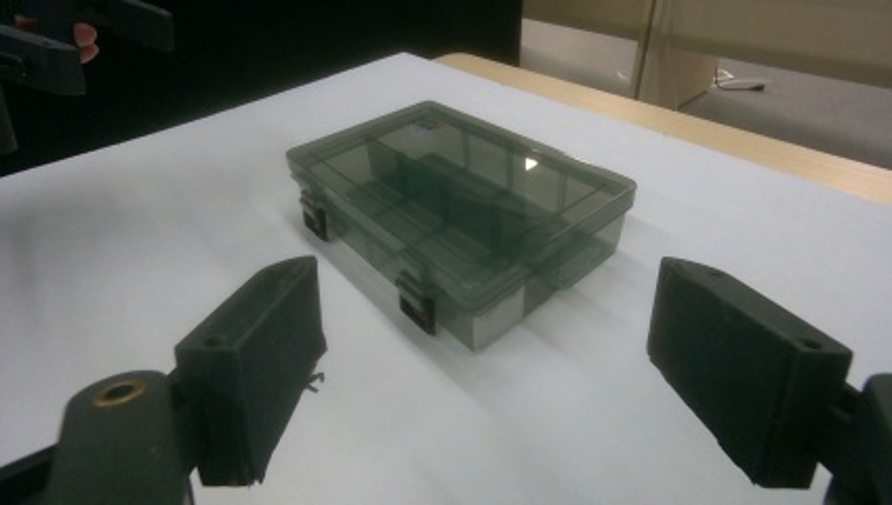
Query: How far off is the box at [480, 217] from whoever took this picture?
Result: 11.6in
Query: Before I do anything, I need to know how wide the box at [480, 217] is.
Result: 8.6in
